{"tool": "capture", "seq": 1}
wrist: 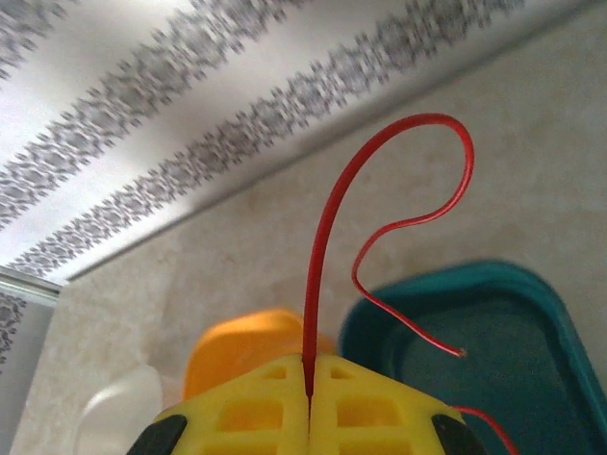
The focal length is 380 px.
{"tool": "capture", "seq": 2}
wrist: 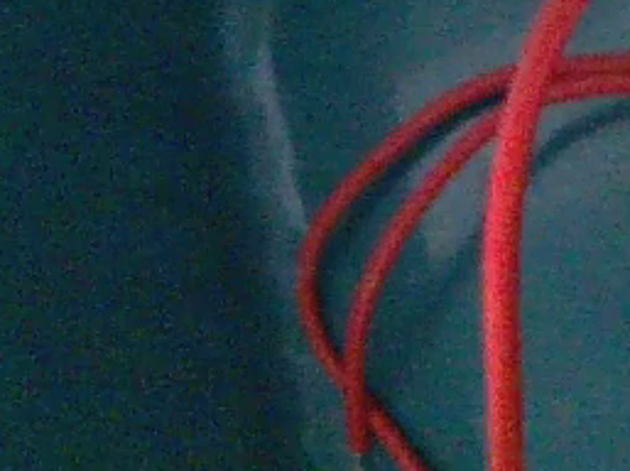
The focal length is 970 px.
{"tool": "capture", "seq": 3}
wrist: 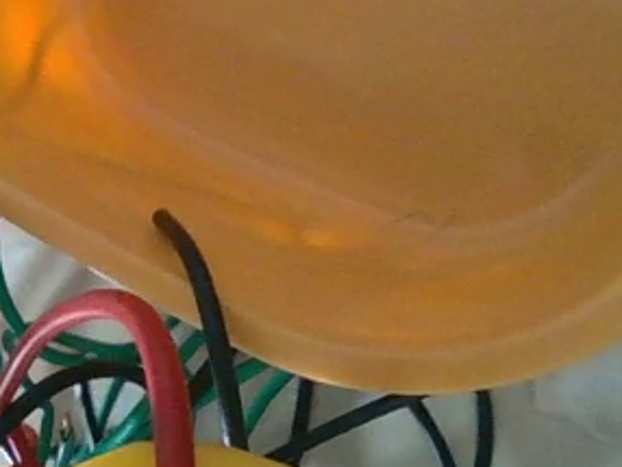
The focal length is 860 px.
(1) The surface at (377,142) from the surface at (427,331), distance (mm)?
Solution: 69mm.
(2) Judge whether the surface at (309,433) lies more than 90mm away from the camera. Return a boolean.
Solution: True
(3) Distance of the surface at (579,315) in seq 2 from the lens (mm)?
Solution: 146mm.
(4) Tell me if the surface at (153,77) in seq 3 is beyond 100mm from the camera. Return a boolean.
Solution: True
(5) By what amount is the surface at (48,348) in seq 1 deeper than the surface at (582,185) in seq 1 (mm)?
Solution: 415mm.
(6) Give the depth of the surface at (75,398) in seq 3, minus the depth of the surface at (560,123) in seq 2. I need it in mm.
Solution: 56mm.
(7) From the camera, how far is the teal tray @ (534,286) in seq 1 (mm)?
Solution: 254mm.
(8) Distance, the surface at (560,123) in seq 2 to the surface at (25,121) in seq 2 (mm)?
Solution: 82mm.
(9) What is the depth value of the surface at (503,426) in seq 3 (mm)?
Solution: 177mm.
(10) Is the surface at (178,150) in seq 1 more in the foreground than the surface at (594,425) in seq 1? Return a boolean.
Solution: False
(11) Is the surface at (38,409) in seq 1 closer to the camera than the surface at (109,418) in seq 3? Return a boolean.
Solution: False
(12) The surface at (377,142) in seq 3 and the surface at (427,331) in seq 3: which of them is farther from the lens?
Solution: The surface at (377,142) in seq 3.
